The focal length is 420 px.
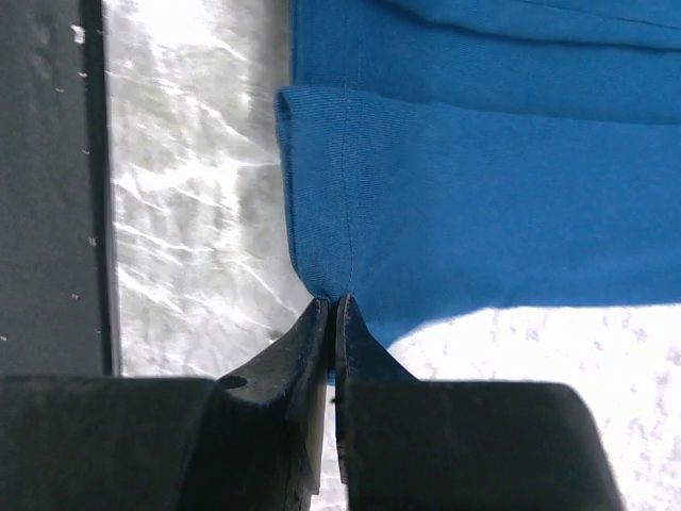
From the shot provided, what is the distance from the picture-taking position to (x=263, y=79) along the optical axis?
0.551 ft

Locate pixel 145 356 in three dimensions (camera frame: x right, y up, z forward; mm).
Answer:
(-97, -49, 198)

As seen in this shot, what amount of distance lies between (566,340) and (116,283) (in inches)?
9.49

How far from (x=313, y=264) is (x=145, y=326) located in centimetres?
8.7

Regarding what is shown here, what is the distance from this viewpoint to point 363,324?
0.114m

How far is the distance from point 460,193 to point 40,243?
0.596ft

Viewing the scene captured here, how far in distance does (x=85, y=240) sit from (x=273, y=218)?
0.079 m

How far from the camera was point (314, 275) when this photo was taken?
0.172 m

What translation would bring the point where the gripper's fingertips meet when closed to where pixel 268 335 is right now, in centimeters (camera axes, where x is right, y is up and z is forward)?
(-3.4, -2.2, 5.7)

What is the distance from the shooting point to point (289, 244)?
176 millimetres

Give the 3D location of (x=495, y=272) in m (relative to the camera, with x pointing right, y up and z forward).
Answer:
(0.074, -0.009, 0.211)

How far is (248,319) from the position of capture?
0.202 meters

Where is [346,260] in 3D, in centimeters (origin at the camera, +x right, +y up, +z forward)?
(-0.1, -0.3, 18.0)

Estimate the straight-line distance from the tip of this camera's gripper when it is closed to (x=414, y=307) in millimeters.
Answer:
71

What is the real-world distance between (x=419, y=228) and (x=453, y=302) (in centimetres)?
4.5

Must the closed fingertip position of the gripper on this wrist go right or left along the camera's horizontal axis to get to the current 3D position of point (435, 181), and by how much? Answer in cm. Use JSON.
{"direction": "right", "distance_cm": 4.5}

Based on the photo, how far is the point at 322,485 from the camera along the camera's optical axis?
0.329 ft

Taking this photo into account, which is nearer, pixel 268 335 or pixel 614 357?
pixel 268 335

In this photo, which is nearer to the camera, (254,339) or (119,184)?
(119,184)

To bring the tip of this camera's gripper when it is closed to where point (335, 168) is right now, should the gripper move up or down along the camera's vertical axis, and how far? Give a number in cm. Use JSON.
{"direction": "up", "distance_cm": 5.3}

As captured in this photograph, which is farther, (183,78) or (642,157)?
(642,157)

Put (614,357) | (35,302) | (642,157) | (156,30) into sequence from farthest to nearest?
1. (614,357)
2. (642,157)
3. (35,302)
4. (156,30)

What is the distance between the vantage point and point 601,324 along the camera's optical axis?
0.802ft

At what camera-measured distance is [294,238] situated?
17.5cm

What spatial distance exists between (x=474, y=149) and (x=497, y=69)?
3.4 centimetres

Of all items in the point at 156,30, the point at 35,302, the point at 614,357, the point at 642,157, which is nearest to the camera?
the point at 156,30

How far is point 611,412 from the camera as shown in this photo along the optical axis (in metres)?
0.272
